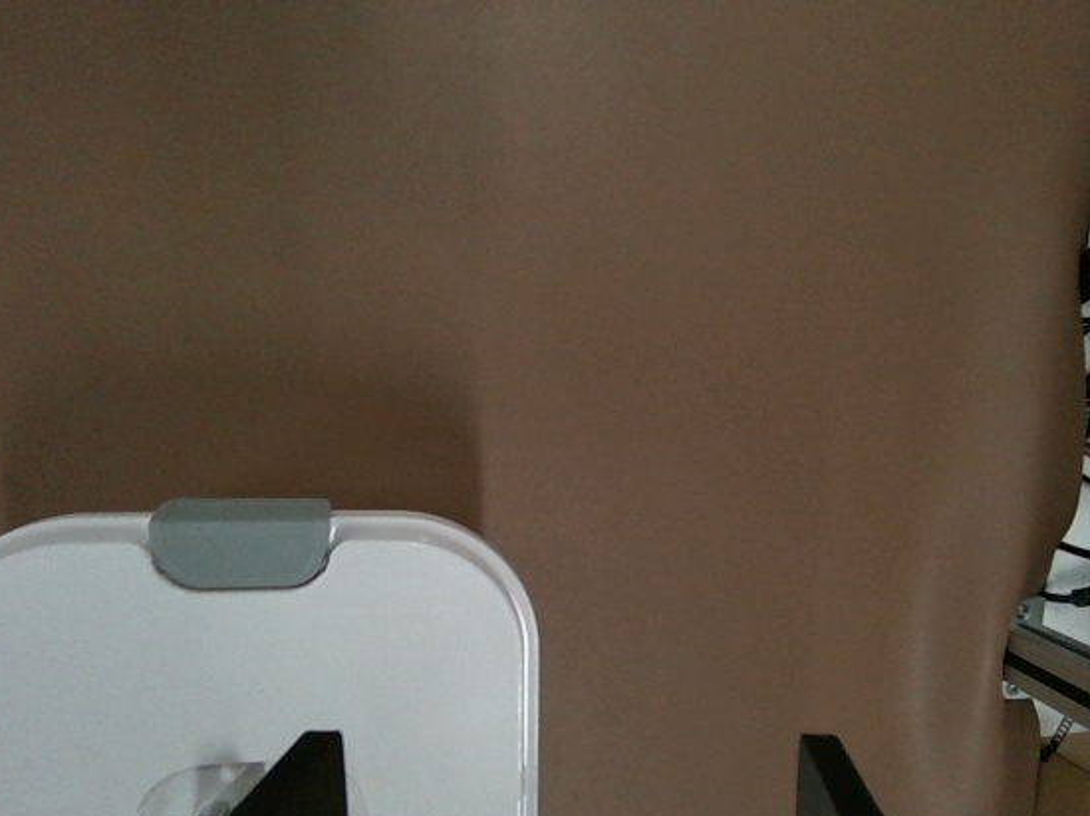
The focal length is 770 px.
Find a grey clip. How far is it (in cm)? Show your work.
Position in the image: (209, 544)
Endpoints: (149, 544), (328, 544)
Apparent size = 328 - 149 = 179 px
Real size ~ 6.5 cm
Distance from the camera = focal length * real size / apparent size = 770 * 6.5 / 179 = 28.0 cm
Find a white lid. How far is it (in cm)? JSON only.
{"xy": [126, 680], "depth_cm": 30.1}
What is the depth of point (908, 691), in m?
0.566
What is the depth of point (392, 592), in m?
0.317
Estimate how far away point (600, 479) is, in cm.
48.9
